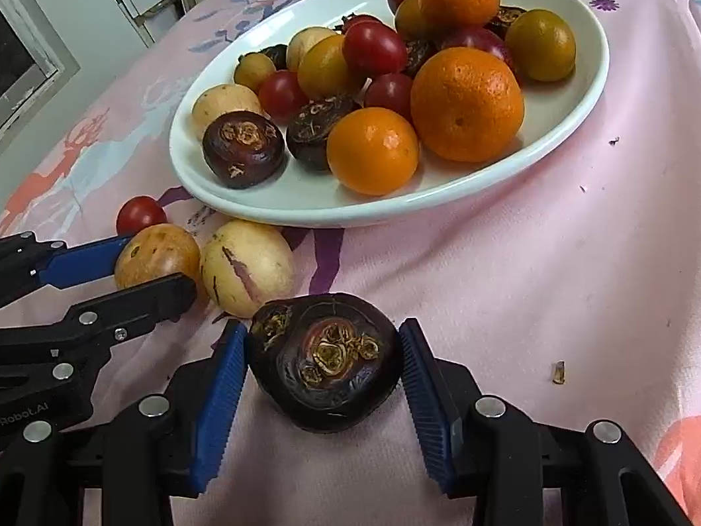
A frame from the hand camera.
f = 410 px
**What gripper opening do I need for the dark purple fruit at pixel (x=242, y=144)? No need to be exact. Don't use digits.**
four centimetres

